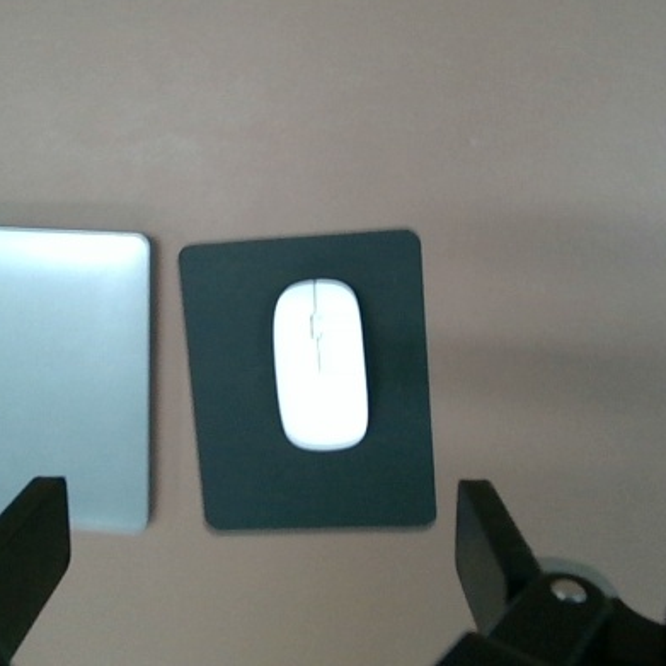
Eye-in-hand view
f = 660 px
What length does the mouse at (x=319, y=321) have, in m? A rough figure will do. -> About 0.11 meters.
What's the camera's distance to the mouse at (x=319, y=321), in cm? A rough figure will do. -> Depth: 43 centimeters.
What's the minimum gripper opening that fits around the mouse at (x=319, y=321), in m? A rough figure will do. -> About 0.06 meters.
